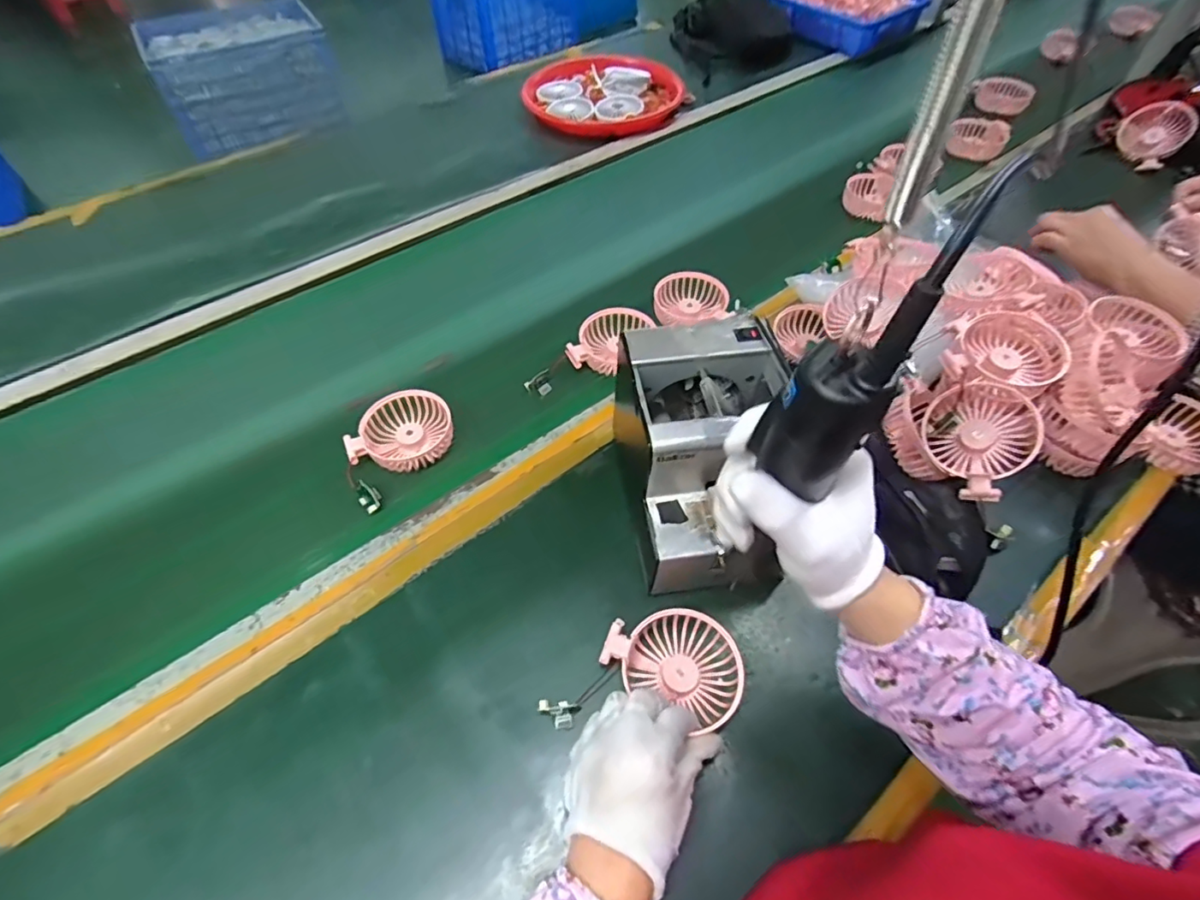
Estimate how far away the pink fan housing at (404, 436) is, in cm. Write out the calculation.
Opposite edges: (343, 435), (453, 435)
Physical size ≈ 11.3 cm
Size in pixels = 453 - 343 = 110 px
Focal length ≈ 560 px
Distance = focal length · physical size / size in pixels = 560 · 11.3 / 110 = 57.5 cm
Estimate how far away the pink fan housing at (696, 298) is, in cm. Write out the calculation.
Opposite edges: (653, 298), (730, 298)
Physical size ≈ 9.3 cm
Size in pixels = 730 - 653 = 77 px
Distance = focal length · physical size / size in pixels = 560 · 9.3 / 77 = 67.6 cm
